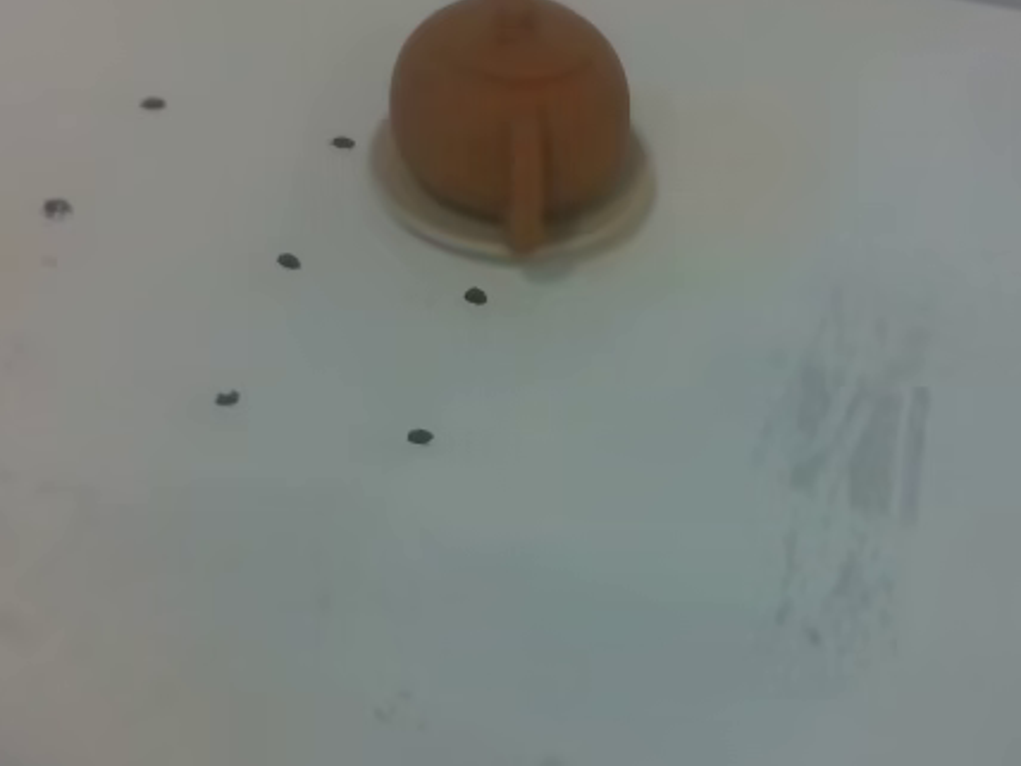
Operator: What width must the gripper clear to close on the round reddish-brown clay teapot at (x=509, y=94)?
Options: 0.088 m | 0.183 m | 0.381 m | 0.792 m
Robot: 0.088 m
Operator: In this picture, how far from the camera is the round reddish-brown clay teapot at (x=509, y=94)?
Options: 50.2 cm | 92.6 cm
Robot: 50.2 cm
